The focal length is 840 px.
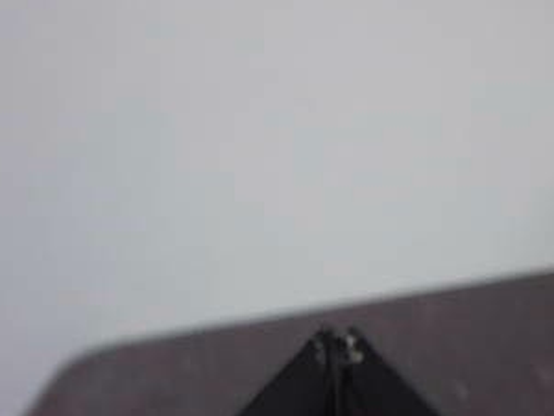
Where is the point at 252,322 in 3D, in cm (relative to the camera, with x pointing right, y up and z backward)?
(-2.6, -12.0, -88.5)

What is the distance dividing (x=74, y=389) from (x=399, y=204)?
0.361m

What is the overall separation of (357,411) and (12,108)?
771 mm

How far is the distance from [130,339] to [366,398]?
0.808 m

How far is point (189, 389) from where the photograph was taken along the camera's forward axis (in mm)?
774

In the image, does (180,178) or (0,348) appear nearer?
(180,178)

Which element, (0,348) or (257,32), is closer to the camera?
(257,32)

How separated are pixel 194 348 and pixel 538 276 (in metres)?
0.353

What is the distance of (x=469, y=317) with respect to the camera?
2.549ft

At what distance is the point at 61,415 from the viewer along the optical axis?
2.571 ft

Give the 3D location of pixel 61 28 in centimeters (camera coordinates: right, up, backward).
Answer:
(-19.8, 16.6, -79.2)

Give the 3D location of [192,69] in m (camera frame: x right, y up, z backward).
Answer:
(-0.079, 0.131, -0.794)

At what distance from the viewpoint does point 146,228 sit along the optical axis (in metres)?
0.846

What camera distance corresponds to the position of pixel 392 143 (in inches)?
31.58

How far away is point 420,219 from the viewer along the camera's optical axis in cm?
82.4

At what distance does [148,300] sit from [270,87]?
25.4cm

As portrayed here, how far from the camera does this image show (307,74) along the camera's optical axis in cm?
78.8

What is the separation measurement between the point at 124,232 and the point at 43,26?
210mm

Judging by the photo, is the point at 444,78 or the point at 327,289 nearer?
the point at 444,78

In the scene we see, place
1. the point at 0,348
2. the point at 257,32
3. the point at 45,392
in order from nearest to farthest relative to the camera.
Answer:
the point at 257,32 → the point at 45,392 → the point at 0,348

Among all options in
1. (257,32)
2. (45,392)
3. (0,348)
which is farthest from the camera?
(0,348)

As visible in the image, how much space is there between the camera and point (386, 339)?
772 mm

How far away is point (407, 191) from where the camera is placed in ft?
2.678
